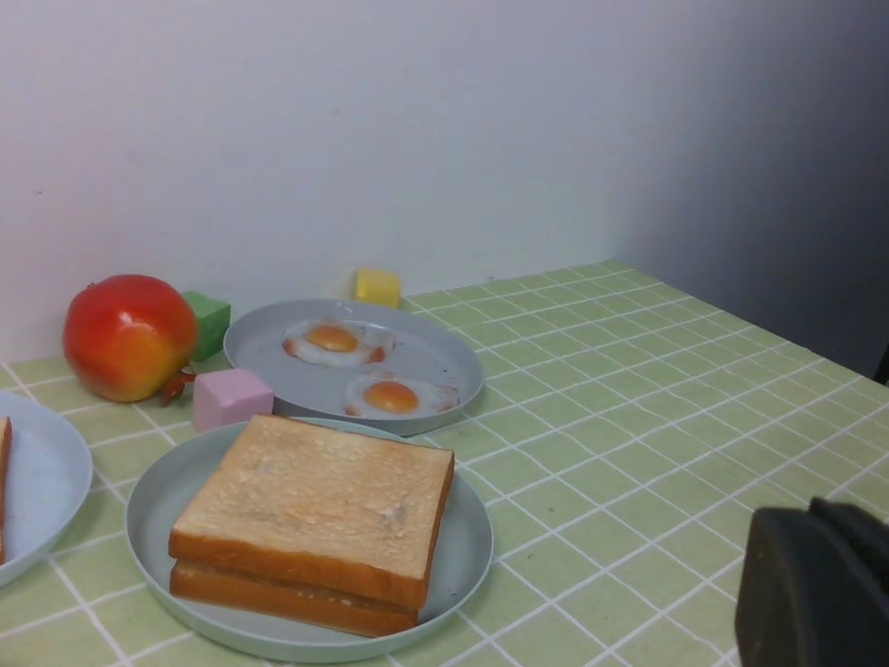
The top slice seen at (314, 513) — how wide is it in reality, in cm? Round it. About 11 centimetres.
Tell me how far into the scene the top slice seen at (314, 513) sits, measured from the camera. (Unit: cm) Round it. About 41 centimetres.
